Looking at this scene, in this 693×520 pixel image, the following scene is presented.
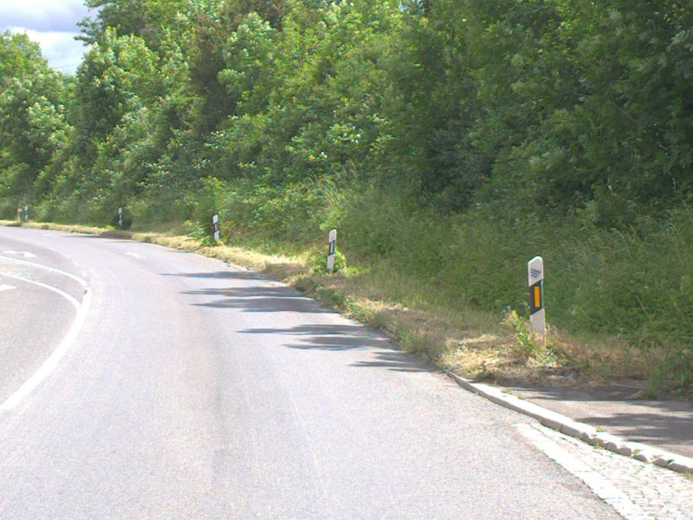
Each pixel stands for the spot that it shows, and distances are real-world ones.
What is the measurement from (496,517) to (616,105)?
16.5 meters

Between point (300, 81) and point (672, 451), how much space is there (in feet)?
189

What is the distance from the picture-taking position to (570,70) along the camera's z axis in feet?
95.0

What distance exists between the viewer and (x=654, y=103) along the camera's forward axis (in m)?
25.6

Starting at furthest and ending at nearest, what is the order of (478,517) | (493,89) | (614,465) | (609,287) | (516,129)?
(493,89) > (516,129) > (609,287) > (614,465) > (478,517)

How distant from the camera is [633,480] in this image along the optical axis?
12082 mm

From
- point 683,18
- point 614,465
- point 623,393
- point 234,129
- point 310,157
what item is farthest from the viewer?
point 234,129

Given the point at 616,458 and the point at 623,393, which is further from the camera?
the point at 623,393

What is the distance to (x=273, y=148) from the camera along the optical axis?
2706 inches

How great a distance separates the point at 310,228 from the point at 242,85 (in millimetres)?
25659

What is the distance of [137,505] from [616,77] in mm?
16743

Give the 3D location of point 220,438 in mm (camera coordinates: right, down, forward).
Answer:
(-823, 1149, 13903)

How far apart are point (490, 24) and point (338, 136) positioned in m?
26.2

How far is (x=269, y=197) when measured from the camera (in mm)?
59291

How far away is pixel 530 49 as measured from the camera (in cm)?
2748

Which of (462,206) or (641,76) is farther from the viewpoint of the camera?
(462,206)

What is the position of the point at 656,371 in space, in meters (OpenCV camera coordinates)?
(2.57, 0.92, 17.83)

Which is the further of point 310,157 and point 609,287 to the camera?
point 310,157

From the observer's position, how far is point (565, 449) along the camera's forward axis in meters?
13.6

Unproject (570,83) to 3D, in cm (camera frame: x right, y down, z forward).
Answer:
(279, -218, 2669)

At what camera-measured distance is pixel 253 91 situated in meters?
76.1

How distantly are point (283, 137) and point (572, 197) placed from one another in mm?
38057

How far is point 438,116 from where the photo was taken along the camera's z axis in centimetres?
3764
